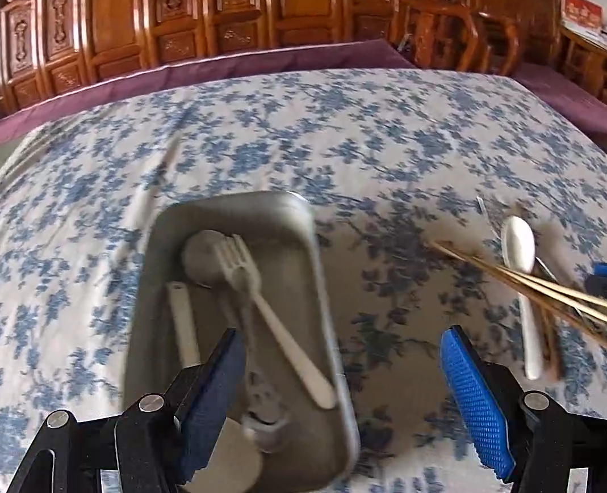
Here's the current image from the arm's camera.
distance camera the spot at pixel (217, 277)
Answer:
10.7 in
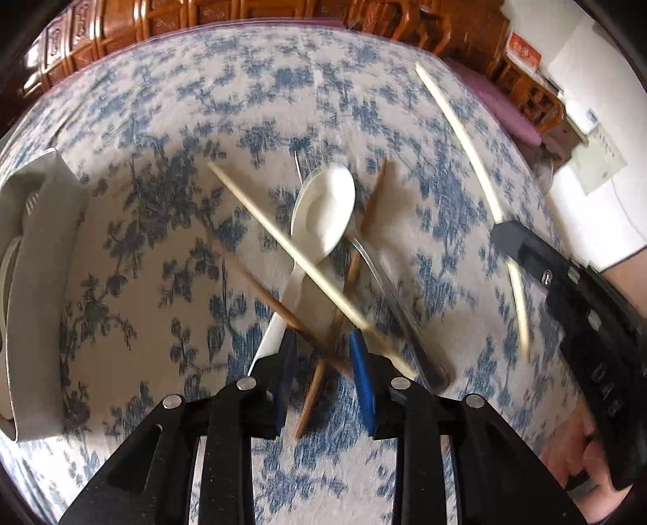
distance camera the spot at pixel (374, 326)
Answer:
5.5 in
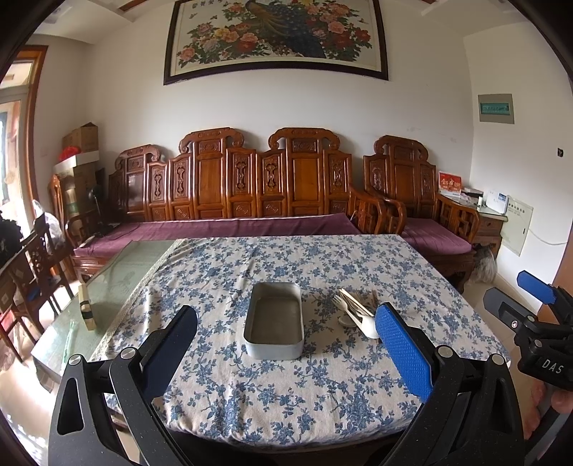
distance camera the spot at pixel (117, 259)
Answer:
30.7 in
